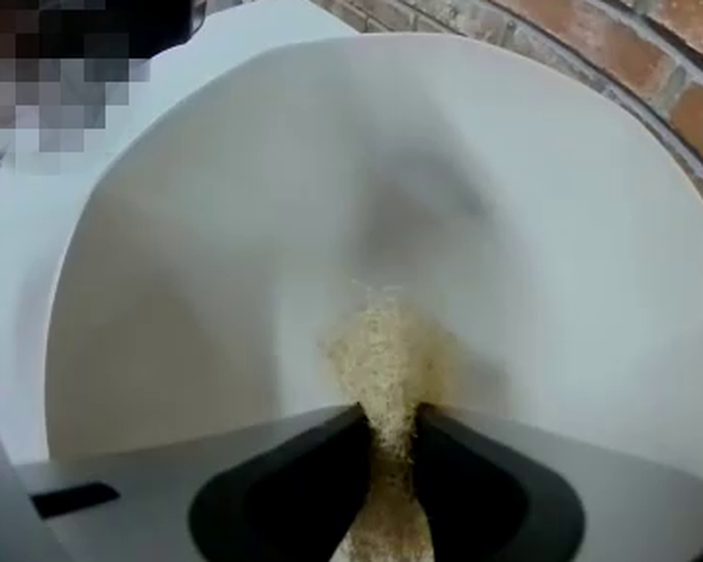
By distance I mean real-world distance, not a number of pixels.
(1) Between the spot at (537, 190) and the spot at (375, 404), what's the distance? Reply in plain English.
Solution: ~16.0 cm
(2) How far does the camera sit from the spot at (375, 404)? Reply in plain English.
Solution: Somewhere near 10.0 cm.
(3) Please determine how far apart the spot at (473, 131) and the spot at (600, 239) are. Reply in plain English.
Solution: About 10.5 cm.
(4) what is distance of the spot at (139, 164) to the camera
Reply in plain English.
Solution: It's roughly 13.2 cm from the lens.
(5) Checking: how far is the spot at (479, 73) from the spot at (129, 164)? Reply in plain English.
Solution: 20.7 cm or so.
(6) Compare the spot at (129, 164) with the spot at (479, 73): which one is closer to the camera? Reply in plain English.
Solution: the spot at (129, 164)
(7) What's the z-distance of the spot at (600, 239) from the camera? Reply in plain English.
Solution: I'd say 13.9 cm.
